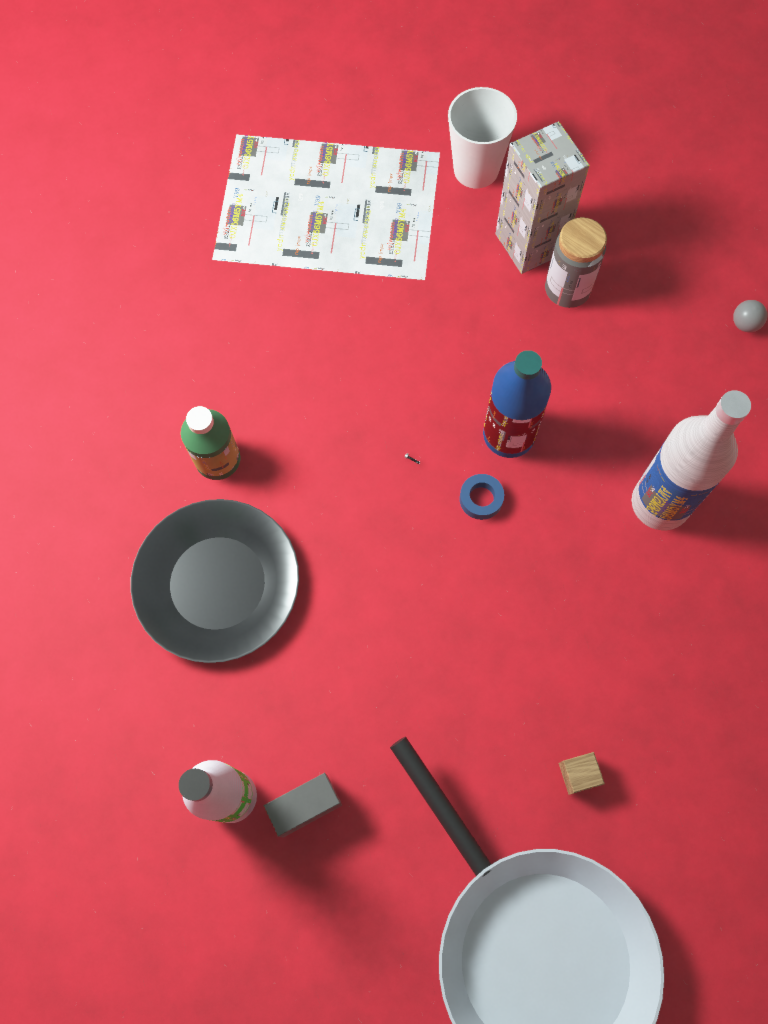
The distance between the lens and the bottle seen at (x=210, y=443) is 4.0 feet.
The real-world distance between the cup seen at (x=480, y=124) and pixel (x=489, y=419) is approximately 1.5 feet.
Along the camera's viewing axis, pixel (x=754, y=547) is 4.2 feet out.
Between pixel (x=510, y=859) and the cup seen at (x=480, y=124), the lens is nearest to pixel (x=510, y=859).
The 3D distance between the jar seen at (x=575, y=262) and pixel (x=510, y=859) comes to 2.4 feet.
The straight-line distance between the box seen at (x=539, y=194) and the bottle seen at (x=210, y=443) is 1.6 feet.
